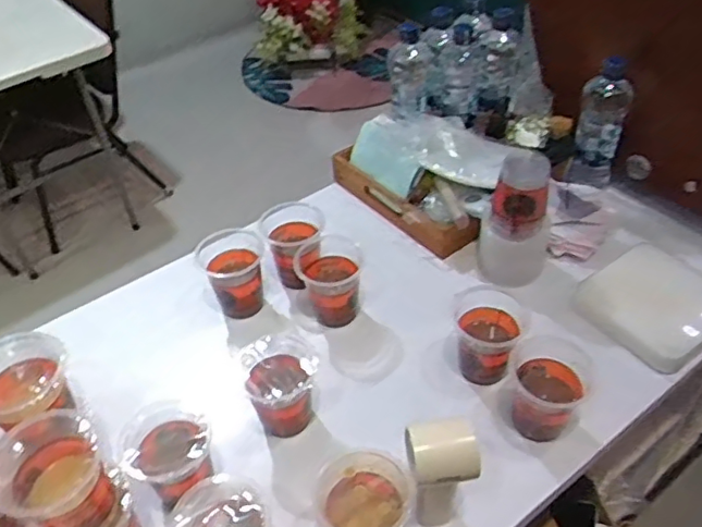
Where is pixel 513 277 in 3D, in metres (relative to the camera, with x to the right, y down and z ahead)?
(0.232, 0.019, 0.914)

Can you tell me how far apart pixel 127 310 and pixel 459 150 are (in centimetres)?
53.4

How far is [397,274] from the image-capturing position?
0.947 m

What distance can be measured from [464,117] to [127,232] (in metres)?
1.679

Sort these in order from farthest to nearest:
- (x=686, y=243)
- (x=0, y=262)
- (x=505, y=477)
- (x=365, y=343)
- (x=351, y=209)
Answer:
(x=0, y=262) > (x=351, y=209) > (x=686, y=243) > (x=365, y=343) > (x=505, y=477)

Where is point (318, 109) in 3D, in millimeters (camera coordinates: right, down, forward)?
(-148, -697, 2897)

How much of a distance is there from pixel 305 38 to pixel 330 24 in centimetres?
12.4

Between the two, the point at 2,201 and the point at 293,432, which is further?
the point at 2,201

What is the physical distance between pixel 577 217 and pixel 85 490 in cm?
72.3

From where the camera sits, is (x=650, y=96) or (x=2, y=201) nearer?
(x=650, y=96)

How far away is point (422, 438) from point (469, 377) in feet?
0.704

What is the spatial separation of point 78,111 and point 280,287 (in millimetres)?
1531

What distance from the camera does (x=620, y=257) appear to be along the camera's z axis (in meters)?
0.890

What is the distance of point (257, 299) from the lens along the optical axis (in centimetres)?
85.8

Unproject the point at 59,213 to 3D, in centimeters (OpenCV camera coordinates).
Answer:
(-105.1, -17.8, 231.5)

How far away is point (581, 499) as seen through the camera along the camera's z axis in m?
1.016

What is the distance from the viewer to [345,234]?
1005mm

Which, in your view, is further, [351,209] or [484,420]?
[351,209]

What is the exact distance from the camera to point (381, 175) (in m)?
0.982

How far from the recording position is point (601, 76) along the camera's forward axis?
85.7cm

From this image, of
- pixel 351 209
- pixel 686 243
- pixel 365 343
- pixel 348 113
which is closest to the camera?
pixel 365 343

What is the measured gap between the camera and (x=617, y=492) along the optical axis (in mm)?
1072

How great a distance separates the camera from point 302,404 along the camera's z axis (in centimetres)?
71.2
